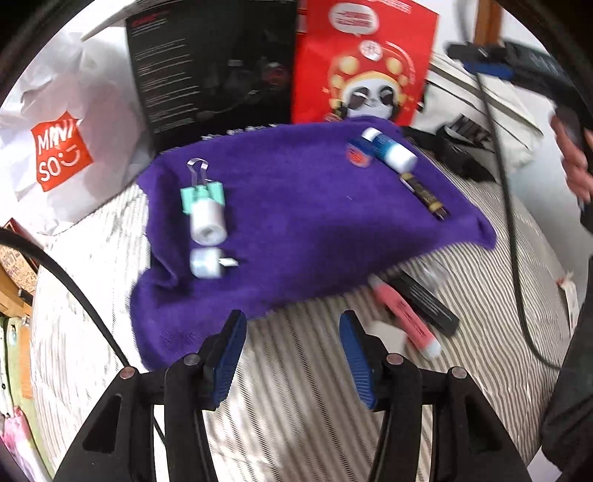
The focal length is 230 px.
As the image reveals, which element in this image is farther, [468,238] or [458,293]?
[468,238]

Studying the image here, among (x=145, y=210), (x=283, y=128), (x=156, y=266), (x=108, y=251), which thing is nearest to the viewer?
(x=156, y=266)

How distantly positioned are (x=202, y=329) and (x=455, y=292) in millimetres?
228

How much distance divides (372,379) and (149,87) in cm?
33.7

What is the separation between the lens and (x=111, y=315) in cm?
15.7

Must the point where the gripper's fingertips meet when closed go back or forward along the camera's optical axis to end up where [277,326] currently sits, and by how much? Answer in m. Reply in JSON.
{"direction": "forward", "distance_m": 0.034}

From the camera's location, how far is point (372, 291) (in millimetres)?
182

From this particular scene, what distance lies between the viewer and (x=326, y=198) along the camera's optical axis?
23.3 centimetres

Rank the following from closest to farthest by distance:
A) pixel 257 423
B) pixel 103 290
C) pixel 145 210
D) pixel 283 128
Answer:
1. pixel 257 423
2. pixel 103 290
3. pixel 145 210
4. pixel 283 128

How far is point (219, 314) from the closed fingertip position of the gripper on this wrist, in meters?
0.05

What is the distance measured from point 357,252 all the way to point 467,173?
0.982ft

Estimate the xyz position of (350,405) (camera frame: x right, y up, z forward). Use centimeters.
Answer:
(4.1, -10.5, 13.3)

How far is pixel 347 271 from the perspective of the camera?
0.17 m

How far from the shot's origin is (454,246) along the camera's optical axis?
21.2cm

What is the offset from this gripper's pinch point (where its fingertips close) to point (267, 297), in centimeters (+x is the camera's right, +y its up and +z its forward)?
(-1.6, 0.9, 1.4)

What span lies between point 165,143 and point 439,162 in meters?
0.44

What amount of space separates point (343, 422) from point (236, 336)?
0.10m

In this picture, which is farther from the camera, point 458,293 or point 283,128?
point 283,128

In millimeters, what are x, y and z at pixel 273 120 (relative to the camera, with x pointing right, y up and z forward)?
(-27, 198, 286)

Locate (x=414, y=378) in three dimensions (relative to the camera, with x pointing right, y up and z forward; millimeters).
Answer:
(42, -42, 62)

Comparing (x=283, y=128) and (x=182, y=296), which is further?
(x=283, y=128)

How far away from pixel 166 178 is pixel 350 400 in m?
0.27

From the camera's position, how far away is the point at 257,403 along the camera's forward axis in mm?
133

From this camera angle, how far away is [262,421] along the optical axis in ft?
0.41

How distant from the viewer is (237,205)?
22.1 centimetres

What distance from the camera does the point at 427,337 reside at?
0.15 metres

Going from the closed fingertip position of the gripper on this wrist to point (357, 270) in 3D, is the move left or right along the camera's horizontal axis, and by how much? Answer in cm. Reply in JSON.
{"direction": "right", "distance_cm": 5.2}
